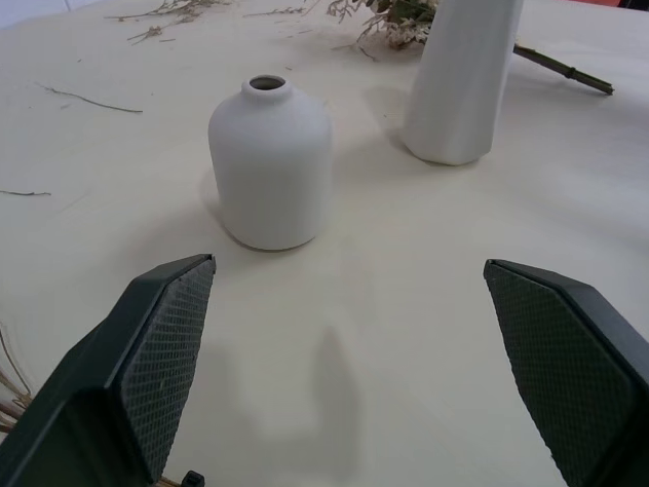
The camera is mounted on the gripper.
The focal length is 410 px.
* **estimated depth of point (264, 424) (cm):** 18.2
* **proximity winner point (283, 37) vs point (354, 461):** point (354, 461)
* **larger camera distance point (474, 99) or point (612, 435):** point (474, 99)
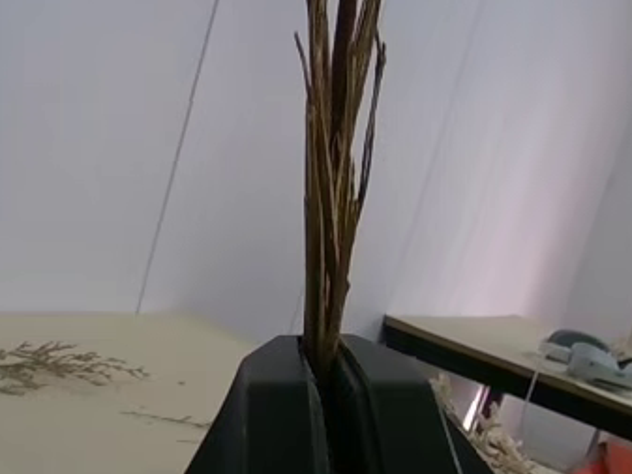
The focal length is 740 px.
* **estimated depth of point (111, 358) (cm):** 64.5
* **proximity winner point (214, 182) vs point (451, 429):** point (451, 429)
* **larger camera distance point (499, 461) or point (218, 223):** point (218, 223)
